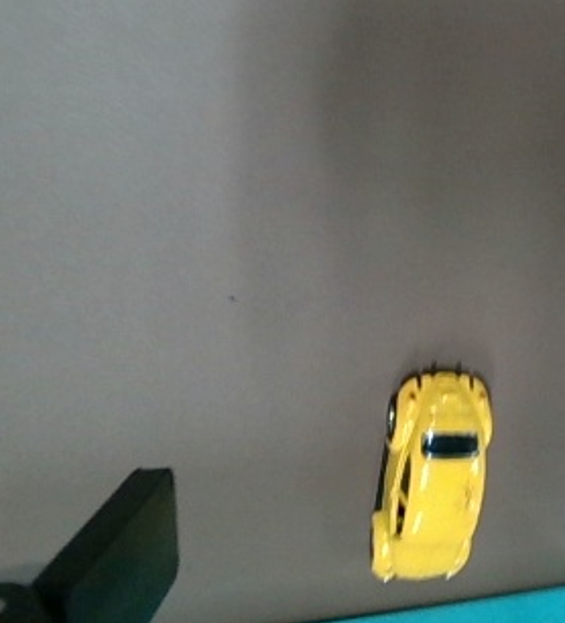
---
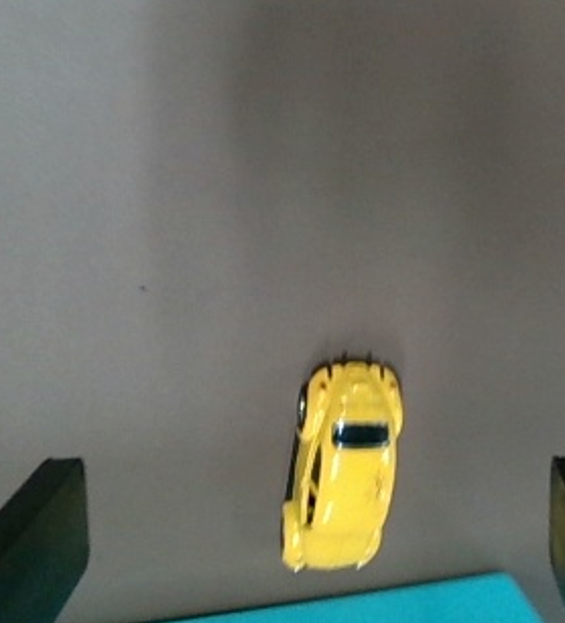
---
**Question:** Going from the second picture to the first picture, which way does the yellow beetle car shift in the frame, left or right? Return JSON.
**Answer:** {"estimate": "right"}

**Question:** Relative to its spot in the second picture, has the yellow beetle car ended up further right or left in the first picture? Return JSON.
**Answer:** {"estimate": "right"}

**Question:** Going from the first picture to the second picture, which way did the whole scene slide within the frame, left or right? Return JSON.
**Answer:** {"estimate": "left"}

